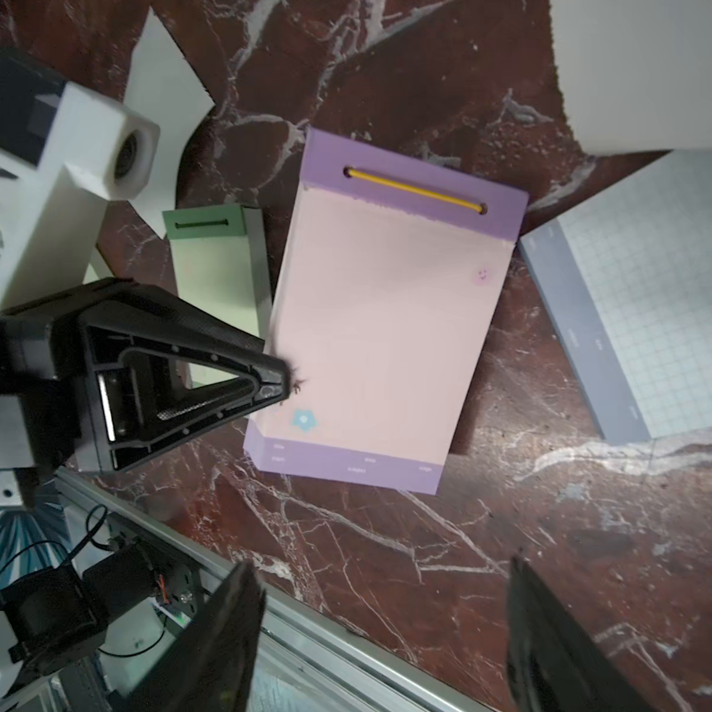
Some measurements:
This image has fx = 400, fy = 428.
**Question:** i'm wondering: would 20 cm forward take the fingertips past the pale pink paper page?
**Answer:** Yes.

**Question:** in the photo, does the pale pink paper page have to go down or up to get to the small torn white scrap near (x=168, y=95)?
**Answer:** up

**Question:** Moving the small torn white scrap toward the pale pink paper page: is that a move to the left or to the right in this view?
**Answer:** right

**Question:** So to get the pale pink paper page to the small torn white scrap, are we moving it closer to the camera or farther from the camera?
**Answer:** farther

